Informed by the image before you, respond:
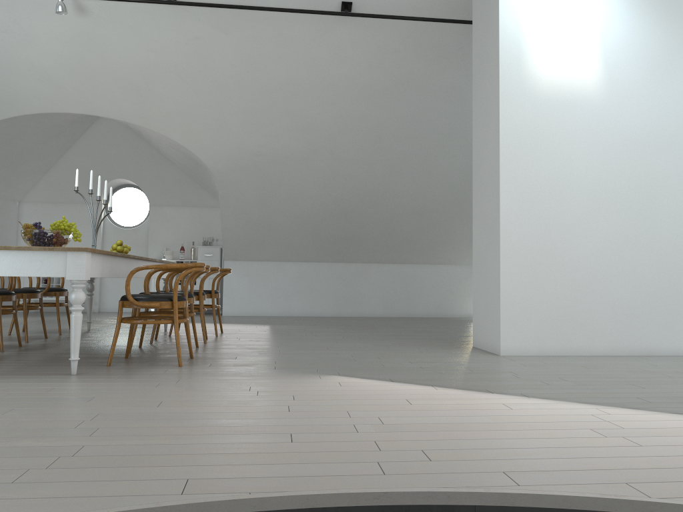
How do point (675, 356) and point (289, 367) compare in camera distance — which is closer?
point (289, 367)

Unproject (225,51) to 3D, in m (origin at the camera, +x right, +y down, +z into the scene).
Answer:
(-1.34, -2.17, 6.85)

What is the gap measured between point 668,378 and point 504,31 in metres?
3.12

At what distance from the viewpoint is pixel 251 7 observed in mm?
6306

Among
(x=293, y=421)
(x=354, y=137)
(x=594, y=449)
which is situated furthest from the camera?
(x=354, y=137)

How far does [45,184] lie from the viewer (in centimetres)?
996

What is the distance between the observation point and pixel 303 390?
331cm

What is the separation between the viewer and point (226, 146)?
7.94m

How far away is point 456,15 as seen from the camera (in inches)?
263

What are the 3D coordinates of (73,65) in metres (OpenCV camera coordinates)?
(-3.12, -2.01, 6.88)

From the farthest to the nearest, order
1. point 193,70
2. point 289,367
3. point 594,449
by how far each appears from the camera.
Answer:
1. point 193,70
2. point 289,367
3. point 594,449

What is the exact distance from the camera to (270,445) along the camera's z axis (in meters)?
2.21

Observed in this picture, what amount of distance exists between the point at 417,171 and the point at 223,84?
298 centimetres

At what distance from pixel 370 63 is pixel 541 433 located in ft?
18.1

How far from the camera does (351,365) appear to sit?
428 cm

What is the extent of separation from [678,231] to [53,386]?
16.7 feet

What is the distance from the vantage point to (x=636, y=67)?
5325 mm

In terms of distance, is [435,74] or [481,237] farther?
[435,74]

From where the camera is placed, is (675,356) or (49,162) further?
(49,162)

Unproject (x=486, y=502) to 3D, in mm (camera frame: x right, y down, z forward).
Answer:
(428, 779, 1743)

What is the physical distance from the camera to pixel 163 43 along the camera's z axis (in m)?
6.73

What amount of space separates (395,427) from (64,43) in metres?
6.13

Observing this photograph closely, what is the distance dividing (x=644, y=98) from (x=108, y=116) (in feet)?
19.9
